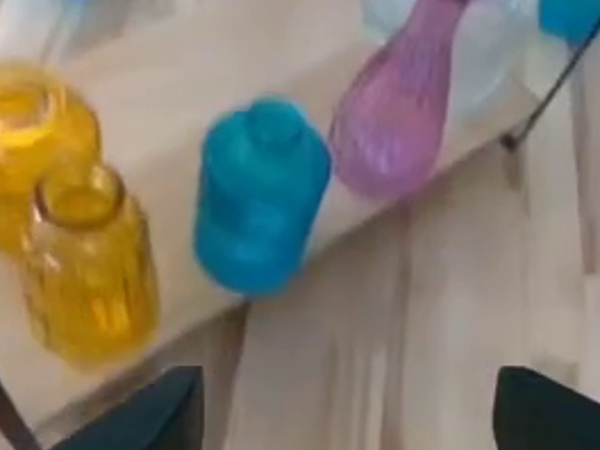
[request] depth from camera for the teal vase at [253, 194]
Report lengths in millimetres.
[reply] 337 millimeters
[request] What's the z-distance of pixel [276, 196] from the camera (millimetres)?
[reply] 338 millimeters
[request] If I'm looking through this camera, how far away is the pink vase at [407, 73] (millimetres)?
[reply] 399 millimeters
[request] Please identify which of pixel [80, 167] and pixel [573, 101] is nearest the camera.
[reply] Pixel [80, 167]
[request] Depth of pixel [346, 417] from the viewer (millimetres)?
[reply] 426 millimeters
[request] In terms of depth, which comes first from the camera: pixel [112, 335] or pixel [492, 232]?
[reply] Pixel [112, 335]
[request] What distance is pixel [532, 201] from the camera at (millimetres)?
[reply] 537 millimeters
[request] I need the actual distance from pixel [346, 417] to the pink vase at [407, 73], not the on-screen one. Report lengths in millimetres.
[reply] 197 millimeters
